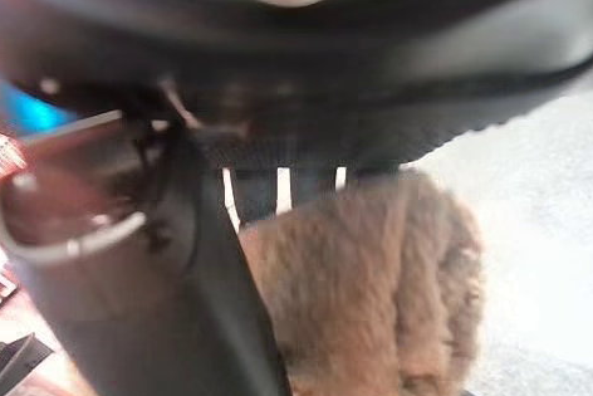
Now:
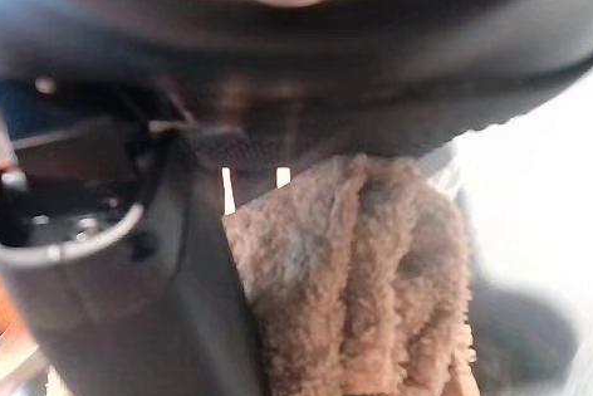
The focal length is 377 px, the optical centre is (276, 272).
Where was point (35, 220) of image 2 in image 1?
moved
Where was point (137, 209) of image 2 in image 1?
moved
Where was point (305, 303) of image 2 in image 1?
moved
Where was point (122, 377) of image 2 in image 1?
moved
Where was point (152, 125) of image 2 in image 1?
on the gripper
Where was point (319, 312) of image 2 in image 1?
moved
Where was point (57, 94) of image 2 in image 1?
on the gripper
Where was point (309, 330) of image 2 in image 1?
moved
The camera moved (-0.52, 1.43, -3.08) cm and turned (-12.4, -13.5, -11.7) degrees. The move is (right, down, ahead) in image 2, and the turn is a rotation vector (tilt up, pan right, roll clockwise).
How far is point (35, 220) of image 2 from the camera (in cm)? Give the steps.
Match in image 1: it moved, so can't triangulate
Depth ~ 5.9 cm
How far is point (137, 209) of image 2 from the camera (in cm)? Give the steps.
Match in image 1: it moved, so can't triangulate
Depth ~ 5.4 cm
